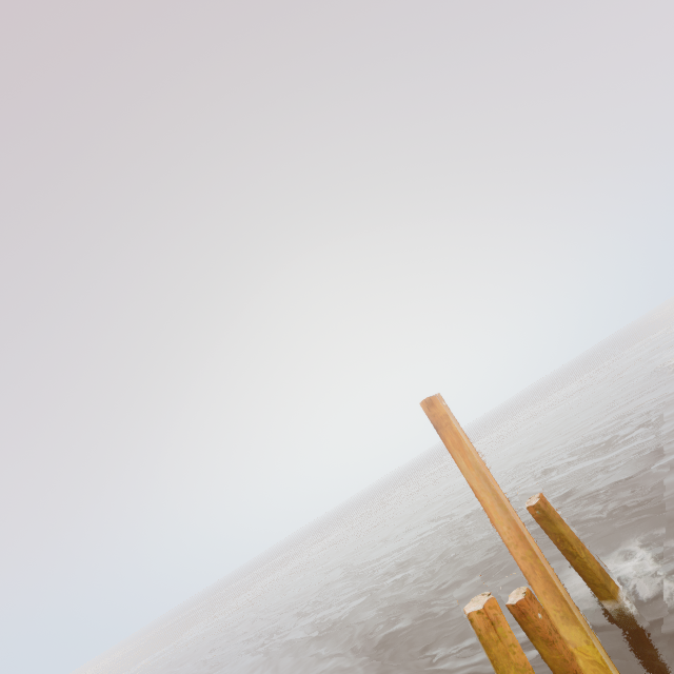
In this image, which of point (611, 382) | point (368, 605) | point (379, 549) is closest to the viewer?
point (368, 605)

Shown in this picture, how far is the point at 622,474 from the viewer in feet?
51.5

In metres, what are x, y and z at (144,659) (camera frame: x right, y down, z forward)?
(-37.36, 62.74, 65.50)

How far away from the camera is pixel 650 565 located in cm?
911

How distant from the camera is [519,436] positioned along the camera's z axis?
50281 mm

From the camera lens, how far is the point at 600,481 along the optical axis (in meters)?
16.4

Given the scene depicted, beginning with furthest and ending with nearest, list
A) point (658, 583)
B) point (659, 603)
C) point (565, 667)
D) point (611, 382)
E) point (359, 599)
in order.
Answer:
point (611, 382), point (359, 599), point (658, 583), point (659, 603), point (565, 667)

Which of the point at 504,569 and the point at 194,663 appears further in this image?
the point at 194,663

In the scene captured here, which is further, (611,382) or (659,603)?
(611,382)

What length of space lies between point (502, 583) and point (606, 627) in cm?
530

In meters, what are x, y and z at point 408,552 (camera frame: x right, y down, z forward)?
(5.32, 16.12, 25.22)

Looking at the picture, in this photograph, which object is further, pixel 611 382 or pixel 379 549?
pixel 611 382

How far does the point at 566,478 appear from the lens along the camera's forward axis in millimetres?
19875

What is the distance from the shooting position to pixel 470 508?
2680 cm

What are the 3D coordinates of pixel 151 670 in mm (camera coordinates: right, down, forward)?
(-25699, 46084, 46594)

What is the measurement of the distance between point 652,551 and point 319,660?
14960 millimetres

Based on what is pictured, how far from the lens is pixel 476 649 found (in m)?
10.1

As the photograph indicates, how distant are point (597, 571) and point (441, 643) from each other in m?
7.08

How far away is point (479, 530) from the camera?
2028cm

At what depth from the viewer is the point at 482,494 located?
4758 millimetres

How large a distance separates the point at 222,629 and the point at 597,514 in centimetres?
4964

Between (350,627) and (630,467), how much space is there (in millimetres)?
16181

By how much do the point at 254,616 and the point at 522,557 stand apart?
46168mm
